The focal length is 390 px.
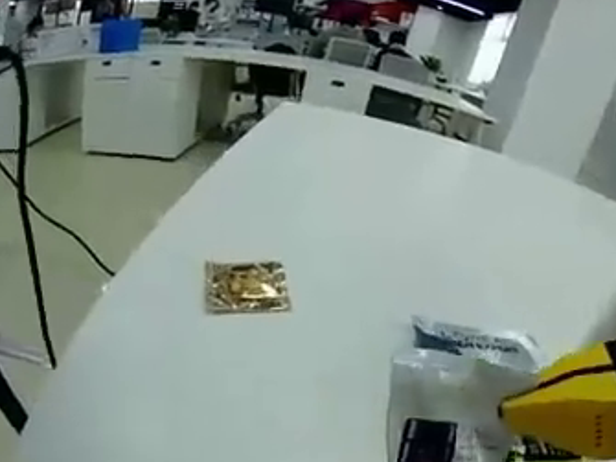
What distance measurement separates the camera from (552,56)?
2049 millimetres

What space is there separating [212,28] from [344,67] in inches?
106.97

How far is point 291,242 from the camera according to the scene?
367 mm

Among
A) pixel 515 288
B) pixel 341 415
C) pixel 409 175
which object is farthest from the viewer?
pixel 409 175

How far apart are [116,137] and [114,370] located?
8.720ft

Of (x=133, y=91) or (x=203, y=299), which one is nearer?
(x=203, y=299)

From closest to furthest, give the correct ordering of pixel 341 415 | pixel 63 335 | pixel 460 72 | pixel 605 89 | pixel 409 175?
1. pixel 341 415
2. pixel 409 175
3. pixel 63 335
4. pixel 605 89
5. pixel 460 72

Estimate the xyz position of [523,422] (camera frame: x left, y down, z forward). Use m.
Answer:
(-0.075, 0.067, 0.109)

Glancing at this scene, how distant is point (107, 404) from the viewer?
7.25 inches

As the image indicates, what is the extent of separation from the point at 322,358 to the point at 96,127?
9.160 feet

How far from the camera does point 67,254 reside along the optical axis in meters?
1.479

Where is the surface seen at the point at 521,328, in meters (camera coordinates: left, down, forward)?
(-0.190, 0.083, 0.300)

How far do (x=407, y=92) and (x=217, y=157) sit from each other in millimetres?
1326

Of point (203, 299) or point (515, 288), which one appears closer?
point (203, 299)

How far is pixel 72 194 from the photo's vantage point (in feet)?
6.418

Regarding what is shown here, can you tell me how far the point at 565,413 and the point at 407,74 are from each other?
3.336m

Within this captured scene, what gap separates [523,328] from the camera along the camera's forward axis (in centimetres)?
30.0

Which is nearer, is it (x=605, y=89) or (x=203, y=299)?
(x=203, y=299)

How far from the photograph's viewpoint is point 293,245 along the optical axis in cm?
36.0

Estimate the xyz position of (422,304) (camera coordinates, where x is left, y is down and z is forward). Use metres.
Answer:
(-0.095, 0.061, 0.309)

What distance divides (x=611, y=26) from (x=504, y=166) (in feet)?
7.355

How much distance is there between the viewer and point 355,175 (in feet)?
1.840

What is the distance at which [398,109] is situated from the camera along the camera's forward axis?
2.890m
